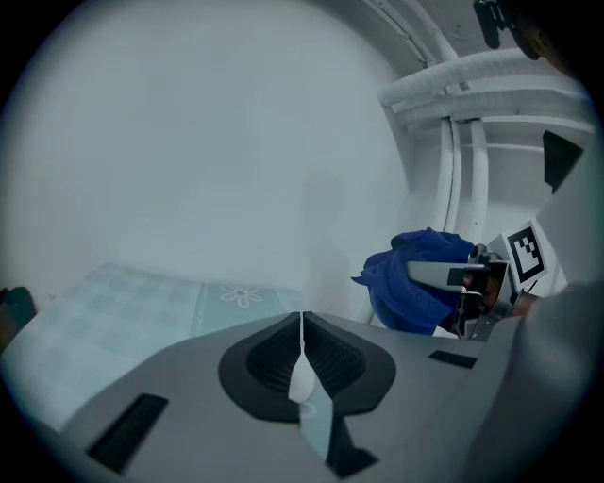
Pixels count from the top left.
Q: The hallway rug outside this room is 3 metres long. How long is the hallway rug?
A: 3 metres
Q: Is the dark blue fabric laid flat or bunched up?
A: Bunched up
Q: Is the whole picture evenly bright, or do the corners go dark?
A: The corners go dark
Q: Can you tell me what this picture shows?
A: A wide-angle view from a gripper shows a pale wall, a light checked covering with a flower design, white pipes, and a dark blue cloth by another device with a black-and-white square marker.
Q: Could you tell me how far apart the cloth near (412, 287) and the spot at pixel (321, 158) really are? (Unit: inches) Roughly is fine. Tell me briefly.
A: Between the cloth near (412, 287) and the spot at pixel (321, 158), the distance is 22 inches.
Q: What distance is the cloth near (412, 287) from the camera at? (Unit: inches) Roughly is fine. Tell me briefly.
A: The cloth near (412, 287) sits 5 inches from the camera.
